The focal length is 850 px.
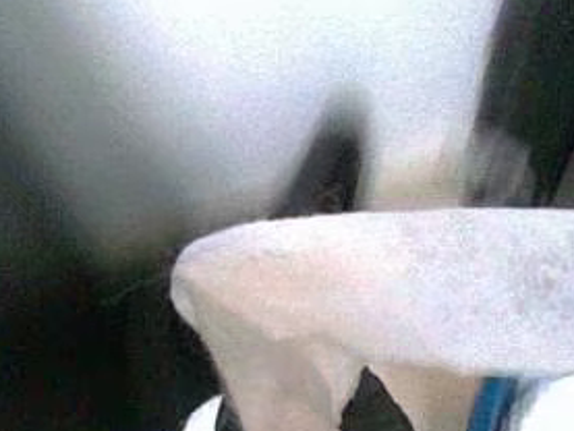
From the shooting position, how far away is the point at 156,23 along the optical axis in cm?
62.1

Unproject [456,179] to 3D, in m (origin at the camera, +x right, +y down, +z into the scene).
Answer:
(0.167, -0.034, 0.866)

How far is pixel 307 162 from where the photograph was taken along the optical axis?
27.79 inches

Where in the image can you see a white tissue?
[438, 295]

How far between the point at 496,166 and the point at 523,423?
285 millimetres

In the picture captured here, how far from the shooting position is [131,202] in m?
0.839

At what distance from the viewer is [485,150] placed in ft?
2.666

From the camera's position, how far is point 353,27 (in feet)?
2.203

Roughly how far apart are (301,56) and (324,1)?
0.062 m

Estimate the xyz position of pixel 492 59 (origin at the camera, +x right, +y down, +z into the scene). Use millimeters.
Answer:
(166, -126, 725)

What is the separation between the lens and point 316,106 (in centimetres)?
75.1

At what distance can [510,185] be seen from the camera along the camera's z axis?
0.806 m

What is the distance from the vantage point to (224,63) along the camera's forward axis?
677 millimetres
